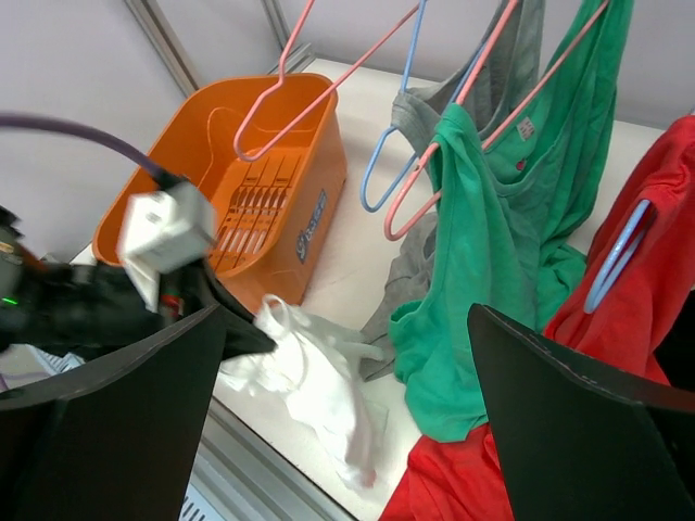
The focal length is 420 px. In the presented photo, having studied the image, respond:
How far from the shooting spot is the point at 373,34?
34.66 inches

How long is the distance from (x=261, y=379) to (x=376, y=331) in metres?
0.215

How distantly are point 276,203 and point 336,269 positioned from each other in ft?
0.563

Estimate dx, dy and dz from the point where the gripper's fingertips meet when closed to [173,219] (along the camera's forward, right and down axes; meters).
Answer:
(0.096, -0.100, -0.045)

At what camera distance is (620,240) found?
19.0cm

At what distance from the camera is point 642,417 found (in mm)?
62

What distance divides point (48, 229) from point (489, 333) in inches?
35.89

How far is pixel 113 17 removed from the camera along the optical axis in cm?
72.9

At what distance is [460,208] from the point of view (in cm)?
28.1

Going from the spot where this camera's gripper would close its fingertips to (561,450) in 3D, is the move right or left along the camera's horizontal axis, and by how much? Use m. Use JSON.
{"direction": "right", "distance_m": 0.045}

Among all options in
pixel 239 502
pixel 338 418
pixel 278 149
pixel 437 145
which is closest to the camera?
pixel 437 145

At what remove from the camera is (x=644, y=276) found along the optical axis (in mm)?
285

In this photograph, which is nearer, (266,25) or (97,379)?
(97,379)

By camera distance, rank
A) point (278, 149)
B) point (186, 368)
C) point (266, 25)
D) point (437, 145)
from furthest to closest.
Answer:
point (266, 25) → point (278, 149) → point (437, 145) → point (186, 368)

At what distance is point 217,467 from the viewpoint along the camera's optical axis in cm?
51.8

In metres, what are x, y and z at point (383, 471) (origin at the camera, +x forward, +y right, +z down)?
(0.475, 0.040, 0.231)

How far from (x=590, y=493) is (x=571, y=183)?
47.5 centimetres

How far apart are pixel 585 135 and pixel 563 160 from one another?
46 mm

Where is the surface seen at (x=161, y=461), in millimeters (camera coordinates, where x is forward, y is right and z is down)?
(101, -45, 47)

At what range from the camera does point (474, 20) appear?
0.732 metres

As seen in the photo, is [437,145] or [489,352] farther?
[437,145]

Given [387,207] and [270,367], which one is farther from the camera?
[387,207]

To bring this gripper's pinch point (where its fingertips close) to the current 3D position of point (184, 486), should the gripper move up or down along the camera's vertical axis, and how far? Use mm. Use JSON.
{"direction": "down", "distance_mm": 43}

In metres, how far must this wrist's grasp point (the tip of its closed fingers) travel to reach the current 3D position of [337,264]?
0.501

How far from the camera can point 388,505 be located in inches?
17.83

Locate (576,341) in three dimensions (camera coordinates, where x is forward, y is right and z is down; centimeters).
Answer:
(36.5, 19.7, 6.5)

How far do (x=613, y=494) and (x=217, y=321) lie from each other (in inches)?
4.56
